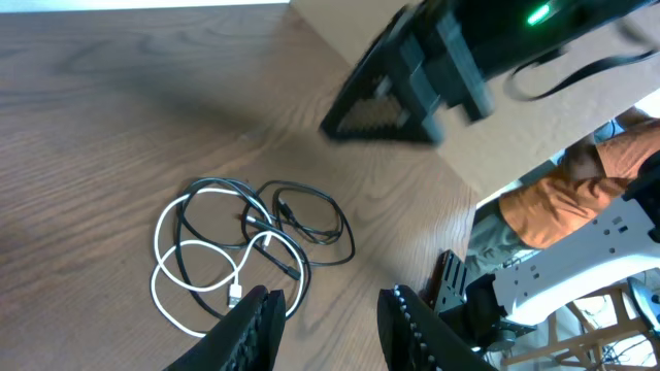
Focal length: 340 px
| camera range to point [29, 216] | 330 millimetres. |
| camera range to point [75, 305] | 313 millimetres. |
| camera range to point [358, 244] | 579 millimetres. |
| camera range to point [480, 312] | 454 millimetres. |
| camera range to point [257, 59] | 723 millimetres. |
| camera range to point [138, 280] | 354 millimetres. |
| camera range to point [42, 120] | 390 millimetres. |
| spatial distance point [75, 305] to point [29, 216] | 103 millimetres. |
